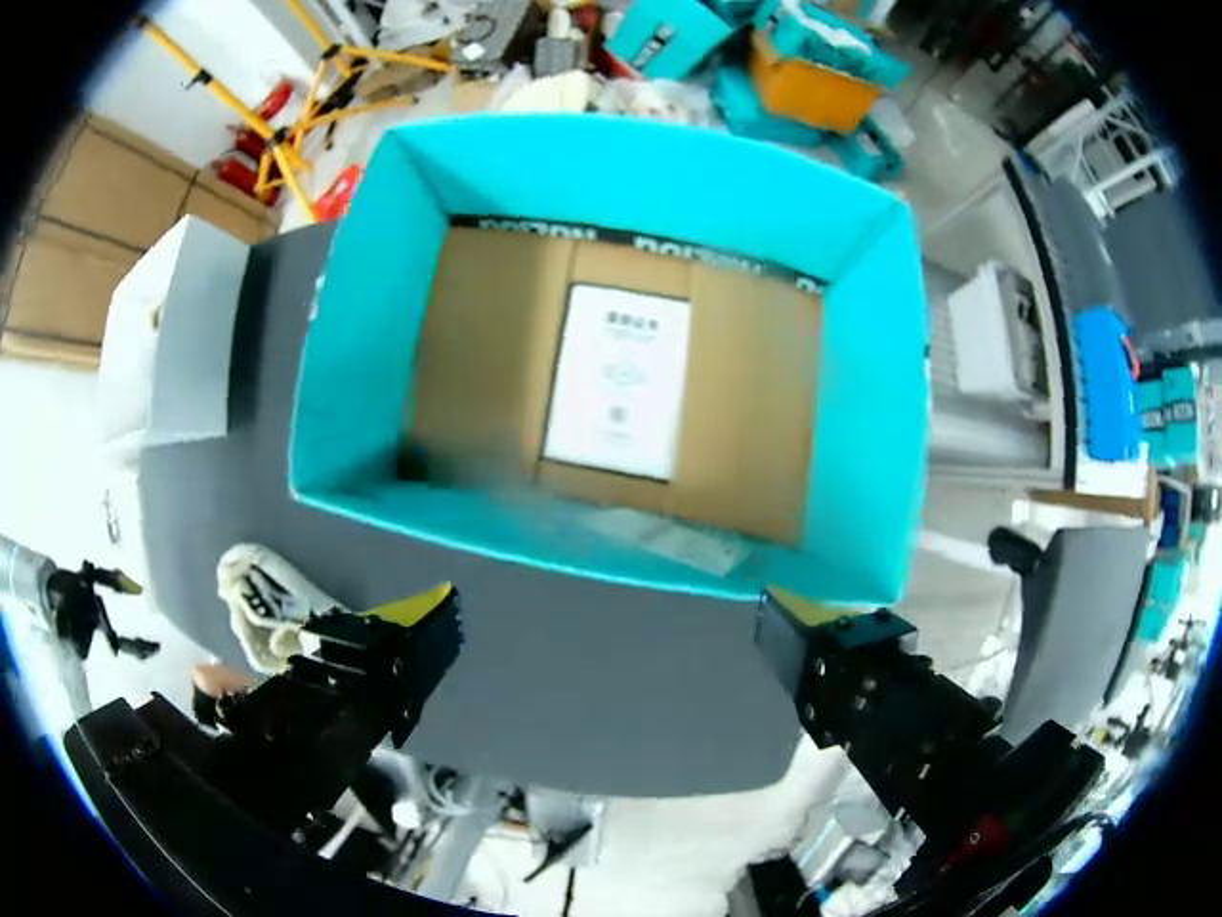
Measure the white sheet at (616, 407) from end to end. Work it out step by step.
Physical span ≈ 16.4 cm
Edge pixels: (606, 471), (636, 292)
Span in pixels = sqrt((636 - 606)^2 + (471 - 292)^2) = 181 px
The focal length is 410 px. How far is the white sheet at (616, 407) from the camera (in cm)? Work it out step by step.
Distance from the camera = focal length * physical span / span in pixels = 410 * 16.4 / 181 = 37.1 cm
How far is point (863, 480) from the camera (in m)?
0.259
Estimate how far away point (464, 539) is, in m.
0.205
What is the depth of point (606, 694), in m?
0.356
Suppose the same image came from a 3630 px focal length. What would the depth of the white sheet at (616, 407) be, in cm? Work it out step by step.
Distance from the camera = focal length * physical span / span in pixels = 3630 * 16.4 / 181 = 328.9 cm
